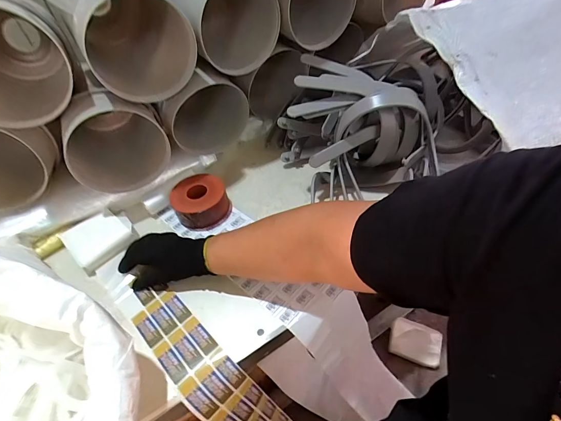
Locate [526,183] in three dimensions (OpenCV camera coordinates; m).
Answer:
(0.137, -0.015, 0.178)

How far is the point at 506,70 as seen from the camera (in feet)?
1.542

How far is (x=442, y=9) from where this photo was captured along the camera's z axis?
501mm

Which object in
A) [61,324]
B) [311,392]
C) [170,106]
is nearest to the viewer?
[61,324]

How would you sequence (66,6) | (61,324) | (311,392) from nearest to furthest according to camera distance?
(61,324), (66,6), (311,392)

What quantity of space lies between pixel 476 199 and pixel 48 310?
0.408 m

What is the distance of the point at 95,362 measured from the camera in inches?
13.41

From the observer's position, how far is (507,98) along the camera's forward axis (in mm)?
466

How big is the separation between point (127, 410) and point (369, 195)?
0.486 m

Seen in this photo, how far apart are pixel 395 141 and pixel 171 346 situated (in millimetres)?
477

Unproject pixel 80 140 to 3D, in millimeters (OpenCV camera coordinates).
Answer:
(-430, -151, 688)

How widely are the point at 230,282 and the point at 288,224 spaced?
16.4 cm

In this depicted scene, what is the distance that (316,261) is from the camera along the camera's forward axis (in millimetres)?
373

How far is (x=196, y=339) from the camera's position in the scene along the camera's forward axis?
437 mm

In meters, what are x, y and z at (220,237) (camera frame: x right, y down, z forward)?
(-0.087, 0.039, 0.461)

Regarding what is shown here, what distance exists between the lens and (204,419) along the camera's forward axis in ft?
1.324

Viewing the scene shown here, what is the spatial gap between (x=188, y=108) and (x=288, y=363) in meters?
0.590

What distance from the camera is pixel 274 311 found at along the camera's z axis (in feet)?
1.503

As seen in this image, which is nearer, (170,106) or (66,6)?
(66,6)

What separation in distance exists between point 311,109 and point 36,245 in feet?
1.734

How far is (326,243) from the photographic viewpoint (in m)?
0.347

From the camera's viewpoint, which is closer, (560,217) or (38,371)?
(560,217)

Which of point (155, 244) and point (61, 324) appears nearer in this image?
point (61, 324)
